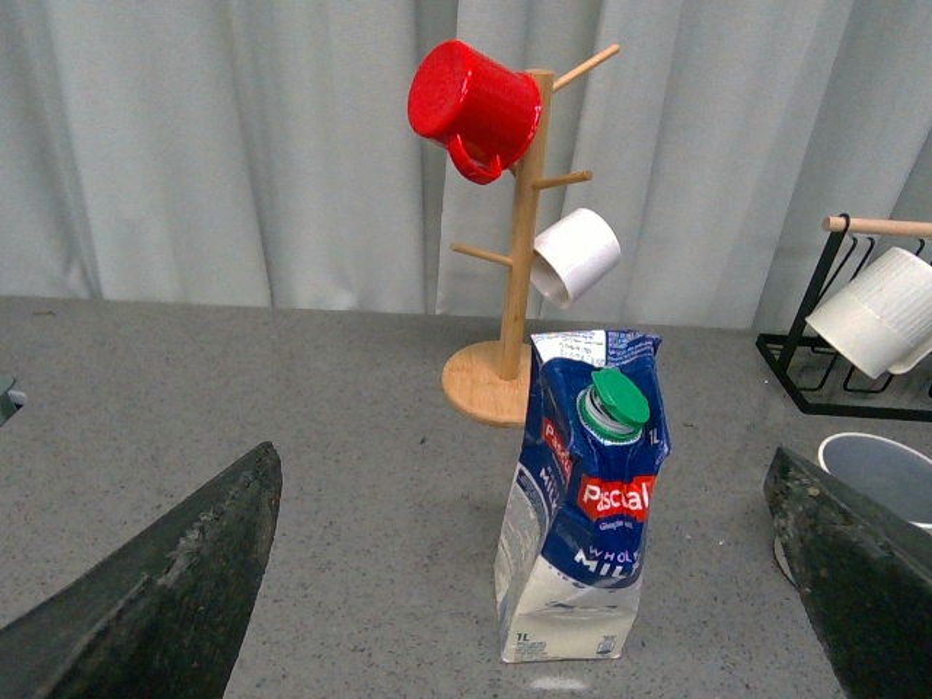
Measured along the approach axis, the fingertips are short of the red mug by thirteen inches.
